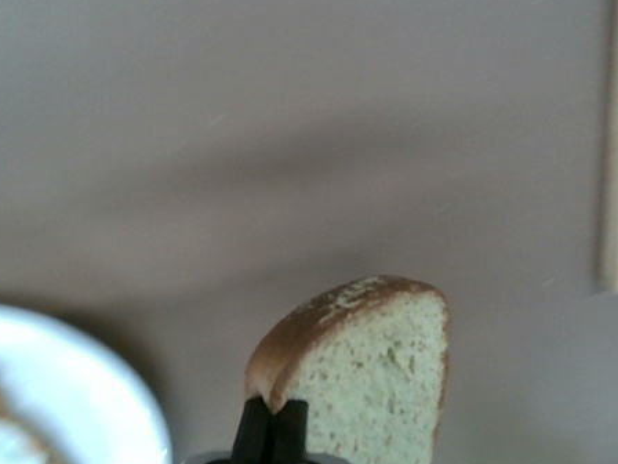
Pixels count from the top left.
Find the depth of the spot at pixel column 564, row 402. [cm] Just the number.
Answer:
45.4
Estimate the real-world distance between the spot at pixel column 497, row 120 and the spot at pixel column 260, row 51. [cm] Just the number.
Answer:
16.5
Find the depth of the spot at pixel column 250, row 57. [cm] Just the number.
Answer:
30.0
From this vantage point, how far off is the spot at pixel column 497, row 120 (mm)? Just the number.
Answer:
355
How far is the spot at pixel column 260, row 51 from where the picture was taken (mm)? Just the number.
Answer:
300
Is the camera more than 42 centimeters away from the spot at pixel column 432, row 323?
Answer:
Nope
